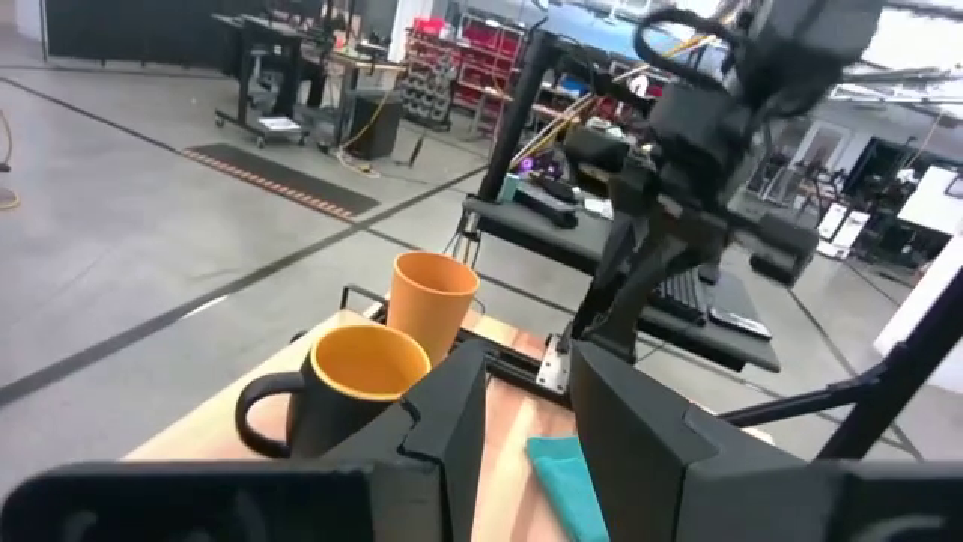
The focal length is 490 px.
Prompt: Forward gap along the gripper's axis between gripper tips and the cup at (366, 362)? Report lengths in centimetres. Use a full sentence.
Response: Along the tool axis, the cup at (366, 362) sits beyond the tool tip by 26.1 cm.

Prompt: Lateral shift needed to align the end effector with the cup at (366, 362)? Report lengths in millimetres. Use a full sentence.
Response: The lateral move that lines the hand up with the cup at (366, 362) is 111 mm to the left.

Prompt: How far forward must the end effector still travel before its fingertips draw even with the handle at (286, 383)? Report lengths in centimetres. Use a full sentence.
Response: For the fingertips to be even with the handle at (286, 383), the arm must advance 20.1 cm.

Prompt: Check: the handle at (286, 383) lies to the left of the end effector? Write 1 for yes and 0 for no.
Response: 1

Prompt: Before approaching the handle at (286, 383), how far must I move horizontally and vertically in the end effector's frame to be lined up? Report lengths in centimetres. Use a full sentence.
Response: Move the gripper 15.2 cm to the left and 13.3 cm down.

